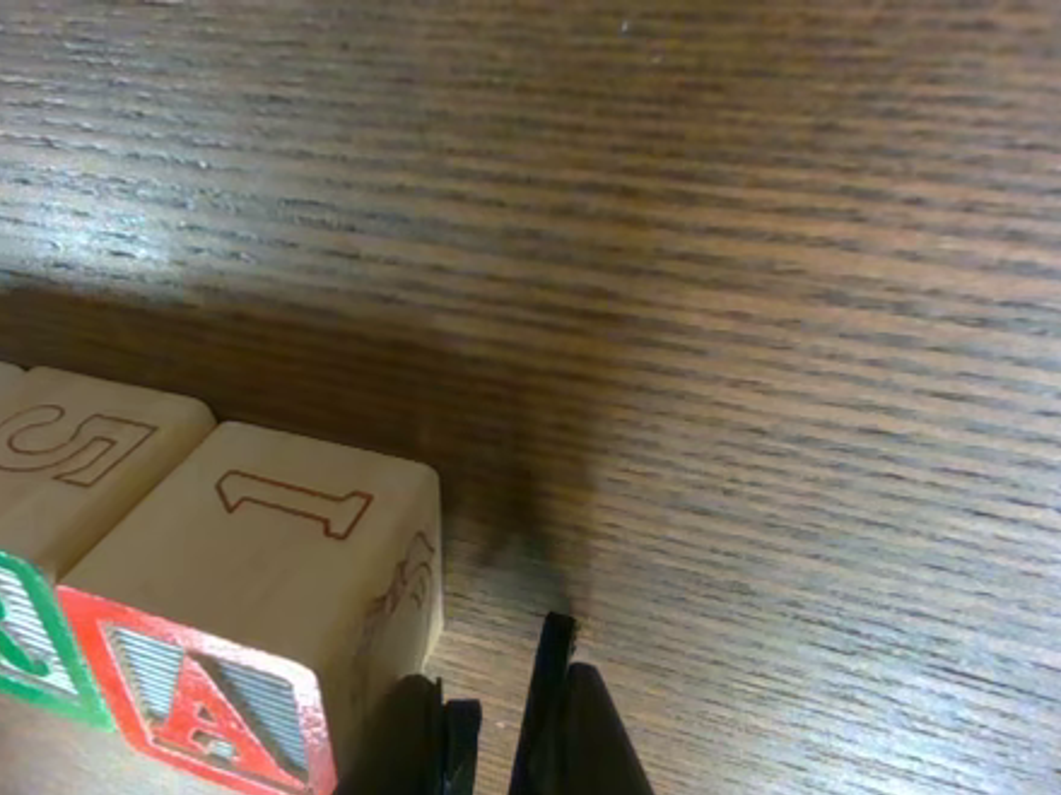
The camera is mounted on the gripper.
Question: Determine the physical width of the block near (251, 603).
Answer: 3.4 cm

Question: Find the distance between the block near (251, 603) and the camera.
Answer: 7.7 cm

